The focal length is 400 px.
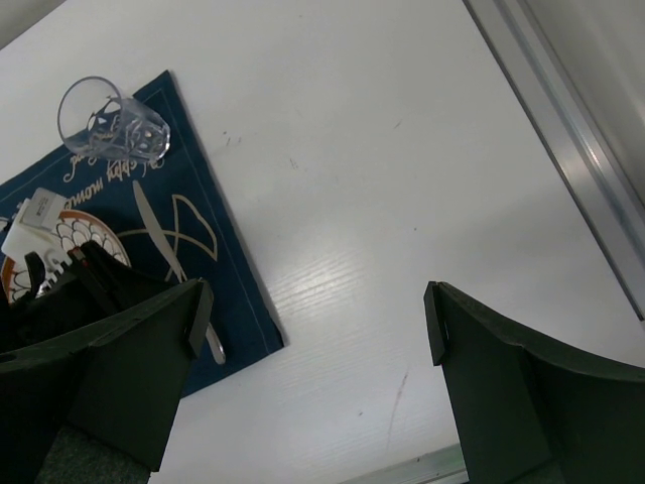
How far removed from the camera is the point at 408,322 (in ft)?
1.348

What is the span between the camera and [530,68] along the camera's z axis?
1.286ft

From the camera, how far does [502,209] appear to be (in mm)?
392

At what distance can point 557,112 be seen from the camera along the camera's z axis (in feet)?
1.261

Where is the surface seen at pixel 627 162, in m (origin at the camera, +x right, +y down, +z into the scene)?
(0.278, -0.072, 0.368)

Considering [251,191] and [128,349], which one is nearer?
[128,349]

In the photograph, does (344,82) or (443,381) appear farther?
(344,82)

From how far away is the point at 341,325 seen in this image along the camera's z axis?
42.8 cm

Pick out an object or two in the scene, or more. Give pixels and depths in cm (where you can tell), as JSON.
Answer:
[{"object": "clear glass", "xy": [106, 121]}, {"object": "knife", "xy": [151, 217], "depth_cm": 48.6}, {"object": "metal rail", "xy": [564, 111], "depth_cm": 38.2}]

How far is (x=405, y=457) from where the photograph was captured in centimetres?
40.9

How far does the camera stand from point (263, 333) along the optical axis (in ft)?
1.447

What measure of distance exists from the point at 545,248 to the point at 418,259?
0.122m

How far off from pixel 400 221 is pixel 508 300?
0.434 feet

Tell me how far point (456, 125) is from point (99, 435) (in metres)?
0.400

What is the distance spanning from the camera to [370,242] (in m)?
0.423

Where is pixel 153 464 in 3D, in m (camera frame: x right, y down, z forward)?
(-0.050, 0.064, 0.110)

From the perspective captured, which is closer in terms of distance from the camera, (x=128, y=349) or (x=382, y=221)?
(x=128, y=349)

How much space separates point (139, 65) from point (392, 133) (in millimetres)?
338
